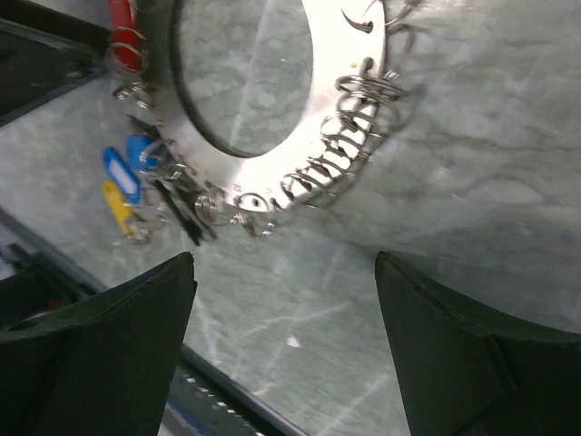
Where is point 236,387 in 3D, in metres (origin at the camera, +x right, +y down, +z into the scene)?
(-0.046, 0.129, 0.268)

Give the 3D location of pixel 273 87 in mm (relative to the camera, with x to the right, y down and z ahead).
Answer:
(-10, -55, 154)

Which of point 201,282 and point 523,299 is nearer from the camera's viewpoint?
point 523,299

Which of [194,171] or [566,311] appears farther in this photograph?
[194,171]

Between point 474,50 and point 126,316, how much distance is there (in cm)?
12.3

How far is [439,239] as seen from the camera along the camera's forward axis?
0.13m

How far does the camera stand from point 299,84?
0.478ft

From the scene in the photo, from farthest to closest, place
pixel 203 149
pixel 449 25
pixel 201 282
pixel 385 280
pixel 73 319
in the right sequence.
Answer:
pixel 201 282, pixel 203 149, pixel 385 280, pixel 449 25, pixel 73 319

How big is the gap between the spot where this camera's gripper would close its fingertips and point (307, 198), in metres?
0.03

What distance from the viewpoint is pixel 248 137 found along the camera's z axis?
17.3cm

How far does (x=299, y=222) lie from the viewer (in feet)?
0.56

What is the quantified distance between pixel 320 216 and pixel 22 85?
15.1 centimetres

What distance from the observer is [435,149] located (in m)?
0.12

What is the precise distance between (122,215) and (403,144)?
0.23 metres

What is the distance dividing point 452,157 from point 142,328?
0.362 feet

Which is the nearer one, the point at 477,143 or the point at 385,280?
the point at 477,143

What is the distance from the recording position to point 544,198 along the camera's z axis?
108mm

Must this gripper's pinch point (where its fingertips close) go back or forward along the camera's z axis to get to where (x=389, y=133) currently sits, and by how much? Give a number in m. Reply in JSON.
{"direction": "back", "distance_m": 0.019}

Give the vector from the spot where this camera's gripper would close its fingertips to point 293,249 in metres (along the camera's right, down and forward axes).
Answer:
(0.004, -0.002, 0.031)

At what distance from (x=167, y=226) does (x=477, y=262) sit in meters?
0.20

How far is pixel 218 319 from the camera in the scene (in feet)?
0.81

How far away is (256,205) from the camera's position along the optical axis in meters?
0.18

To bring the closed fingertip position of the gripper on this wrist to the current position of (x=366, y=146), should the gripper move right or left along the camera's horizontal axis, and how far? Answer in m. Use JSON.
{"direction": "right", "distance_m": 0.032}

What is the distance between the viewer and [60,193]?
13.75 inches

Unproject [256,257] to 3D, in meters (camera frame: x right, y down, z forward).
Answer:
(-0.023, 0.023, 0.200)

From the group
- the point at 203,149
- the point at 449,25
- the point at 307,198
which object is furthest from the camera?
the point at 203,149

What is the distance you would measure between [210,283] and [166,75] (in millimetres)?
130
